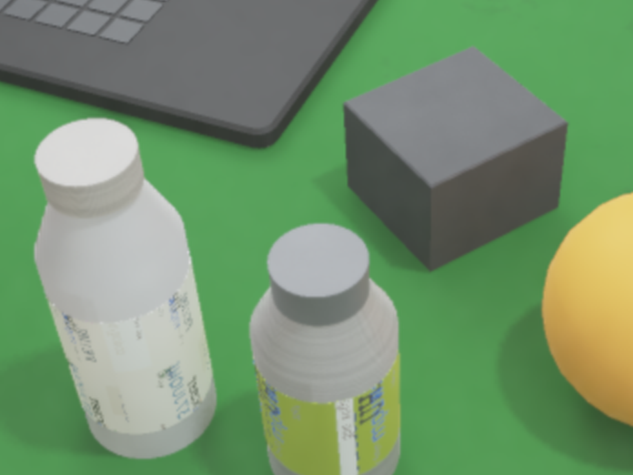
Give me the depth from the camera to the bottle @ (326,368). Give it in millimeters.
359
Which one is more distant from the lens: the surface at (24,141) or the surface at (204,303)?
surface at (24,141)
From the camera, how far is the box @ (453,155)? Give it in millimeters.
458
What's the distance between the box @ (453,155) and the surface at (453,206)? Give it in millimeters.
20
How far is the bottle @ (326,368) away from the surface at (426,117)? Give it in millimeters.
151
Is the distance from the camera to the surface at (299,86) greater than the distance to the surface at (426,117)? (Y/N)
Y.
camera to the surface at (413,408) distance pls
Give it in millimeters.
434
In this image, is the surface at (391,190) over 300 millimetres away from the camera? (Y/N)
Y.
